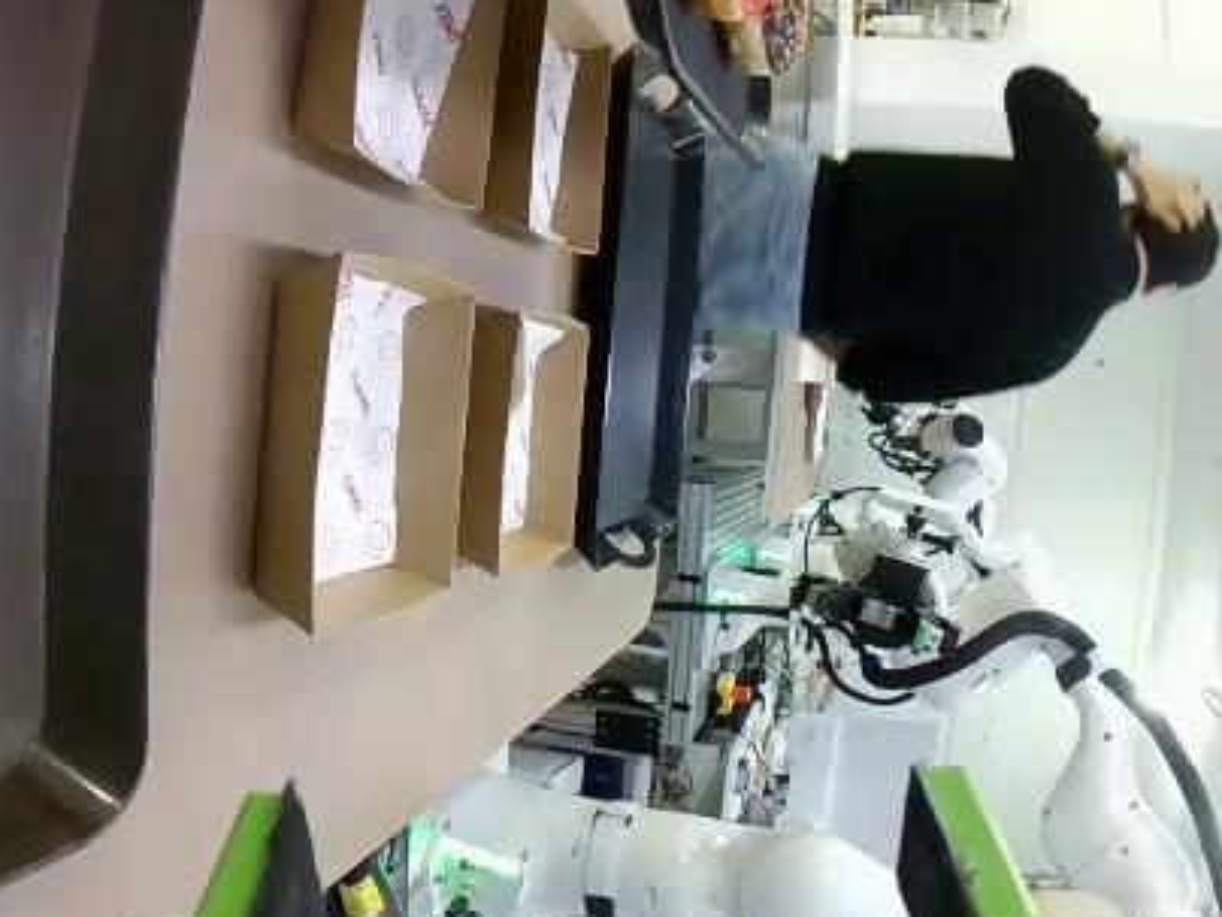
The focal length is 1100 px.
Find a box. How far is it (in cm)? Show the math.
Pixel: (434, 358)
Edge pixels: (349, 624), (379, 259)
Apparent size = √((379 - 349)² + (624 - 259)²) = 366 px
Physical size ≈ 15.7 cm
Depth = focal length × physical size / apparent size = 1100 × 15.7 / 366 = 47.2 cm
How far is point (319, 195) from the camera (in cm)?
42.2
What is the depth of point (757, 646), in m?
3.165
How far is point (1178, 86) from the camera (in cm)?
380.7
